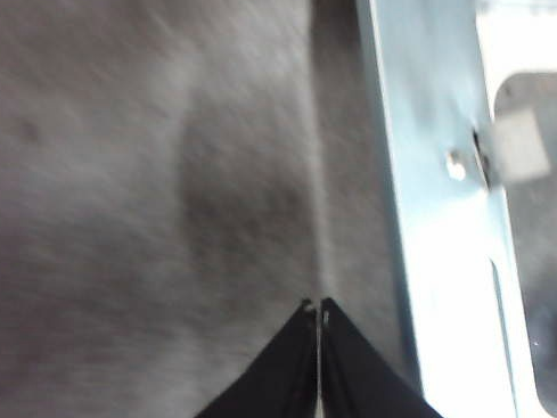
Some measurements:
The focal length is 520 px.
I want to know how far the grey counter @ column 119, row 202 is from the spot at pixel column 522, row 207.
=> 5.2 inches
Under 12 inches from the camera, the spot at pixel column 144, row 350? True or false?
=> True
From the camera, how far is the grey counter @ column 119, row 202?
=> 5.1 inches
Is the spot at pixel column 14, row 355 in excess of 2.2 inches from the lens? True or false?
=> True
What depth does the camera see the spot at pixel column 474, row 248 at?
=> 4.8 inches
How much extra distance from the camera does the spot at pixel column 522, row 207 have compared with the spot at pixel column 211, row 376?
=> 1.6 inches
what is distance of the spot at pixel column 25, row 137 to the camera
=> 4.9 inches
